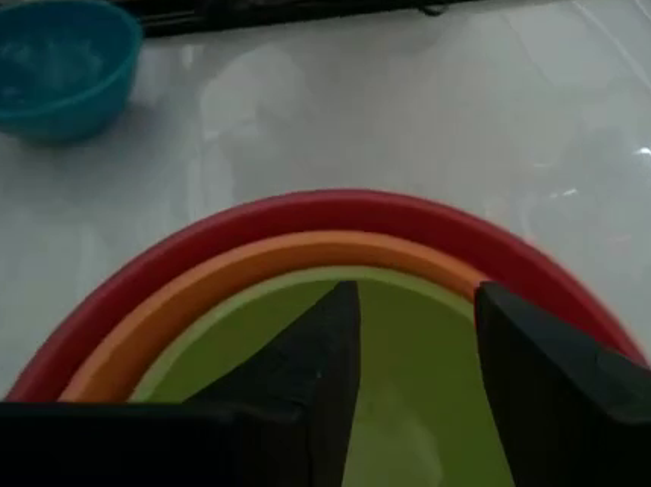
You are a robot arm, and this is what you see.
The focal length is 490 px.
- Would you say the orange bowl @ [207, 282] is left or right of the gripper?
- left
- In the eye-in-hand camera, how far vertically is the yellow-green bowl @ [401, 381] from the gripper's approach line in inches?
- down: 4.5 in
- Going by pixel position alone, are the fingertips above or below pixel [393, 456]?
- above
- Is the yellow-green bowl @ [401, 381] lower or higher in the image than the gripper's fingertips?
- lower
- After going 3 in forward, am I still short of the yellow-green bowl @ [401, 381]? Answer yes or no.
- yes
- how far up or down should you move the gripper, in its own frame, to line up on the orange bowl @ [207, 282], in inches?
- down: 2.2 in
